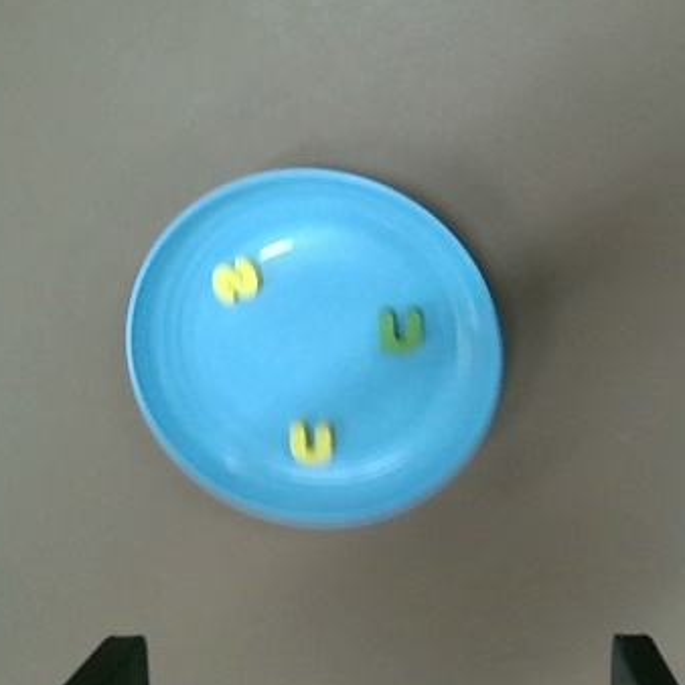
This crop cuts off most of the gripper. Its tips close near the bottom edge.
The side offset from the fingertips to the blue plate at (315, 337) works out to 54 mm left.
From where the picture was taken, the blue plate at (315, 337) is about 433 mm away.
